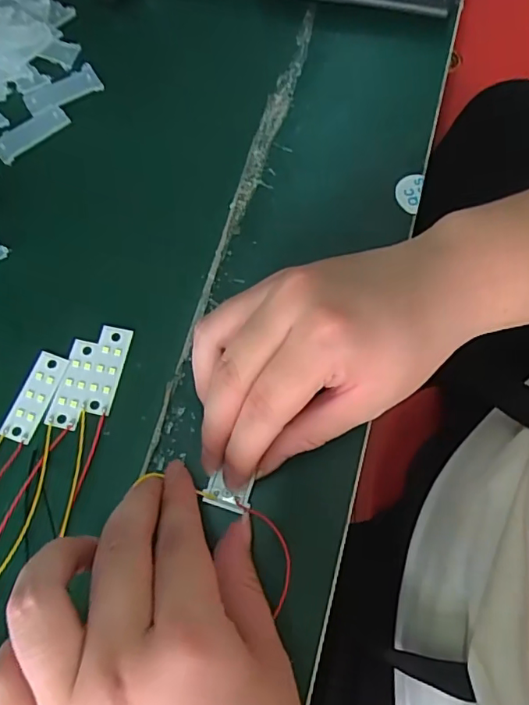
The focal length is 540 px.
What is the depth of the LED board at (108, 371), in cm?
27.3
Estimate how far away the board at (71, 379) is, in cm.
27.0
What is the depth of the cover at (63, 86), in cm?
33.4
